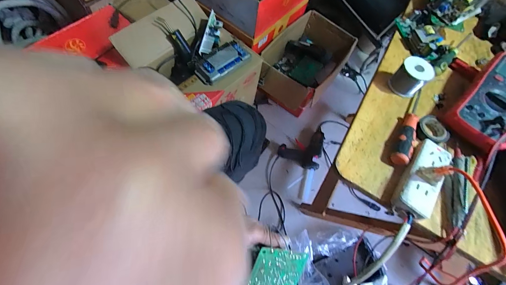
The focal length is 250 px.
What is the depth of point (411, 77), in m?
0.435
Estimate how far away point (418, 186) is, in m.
0.356
